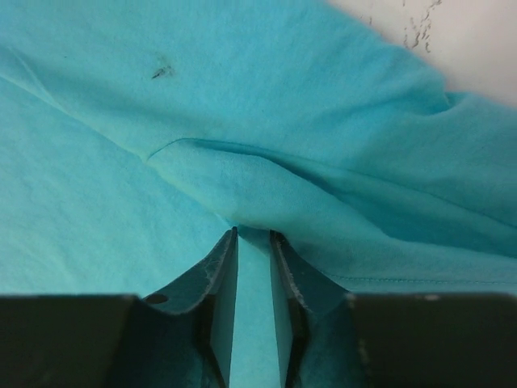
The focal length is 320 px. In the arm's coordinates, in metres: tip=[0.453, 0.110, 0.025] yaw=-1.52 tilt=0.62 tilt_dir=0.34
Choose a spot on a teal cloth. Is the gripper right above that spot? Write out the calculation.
Teal cloth: at (164, 124)
Where the gripper would land: (254, 236)
Gap right in the picture ≈ -0.041 m
Gap up in the picture ≈ 0.052 m
Picture right, in the arm's axes = (cos(yaw), sin(yaw)) = (cos(-1.52), sin(-1.52)) = (0.051, -0.999)
Picture up, in the arm's axes = (-sin(yaw), cos(yaw)) = (0.999, 0.051)
Move = gap right × picture right + gap up × picture up = -0.041 × (0.051, -0.999) + 0.052 × (0.999, 0.051) = (0.050, 0.044) m
New position = tip + move = (0.453, 0.110) + (0.050, 0.044) = (0.503, 0.154) m
Distance to move = √(0.050² + 0.044²) = 0.067 m
Lined up (within 0.02 m)? 0.067 ≥ 0.02, so no
